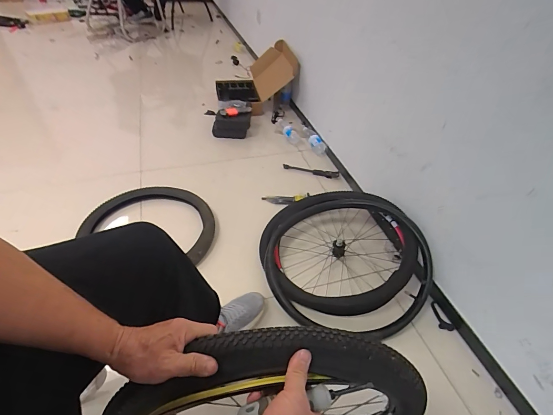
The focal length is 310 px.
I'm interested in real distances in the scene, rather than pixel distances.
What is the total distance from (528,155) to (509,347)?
0.488 meters

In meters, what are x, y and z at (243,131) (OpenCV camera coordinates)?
(-0.173, -0.401, 1.642)

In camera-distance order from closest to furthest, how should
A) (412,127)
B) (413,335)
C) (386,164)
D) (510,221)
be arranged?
(510,221) → (413,335) → (412,127) → (386,164)

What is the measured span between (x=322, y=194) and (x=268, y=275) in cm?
43.9

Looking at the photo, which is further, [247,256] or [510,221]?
[247,256]

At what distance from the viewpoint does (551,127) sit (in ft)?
1.972

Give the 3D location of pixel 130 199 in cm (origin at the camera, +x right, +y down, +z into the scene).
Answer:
(-63.7, -3.4, 134.7)

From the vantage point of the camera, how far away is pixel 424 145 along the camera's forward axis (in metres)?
0.987

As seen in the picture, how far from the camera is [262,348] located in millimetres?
389

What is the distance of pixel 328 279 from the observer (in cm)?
107.5

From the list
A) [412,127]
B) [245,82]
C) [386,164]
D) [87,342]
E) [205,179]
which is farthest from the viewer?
[245,82]

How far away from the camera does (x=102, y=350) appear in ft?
1.188

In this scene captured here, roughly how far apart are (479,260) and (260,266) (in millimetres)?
653

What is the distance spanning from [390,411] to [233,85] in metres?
1.989

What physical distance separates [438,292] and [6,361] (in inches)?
41.08

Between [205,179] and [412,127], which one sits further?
[205,179]

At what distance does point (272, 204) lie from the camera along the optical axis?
134.5 cm

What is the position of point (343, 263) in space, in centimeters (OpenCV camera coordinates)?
(23.2, 19.5, 108.7)

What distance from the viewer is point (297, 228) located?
1177 mm

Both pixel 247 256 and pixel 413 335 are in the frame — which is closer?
pixel 413 335

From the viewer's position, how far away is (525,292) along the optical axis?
2.454 ft

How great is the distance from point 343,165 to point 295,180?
0.755 feet

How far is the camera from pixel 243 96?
207.3cm
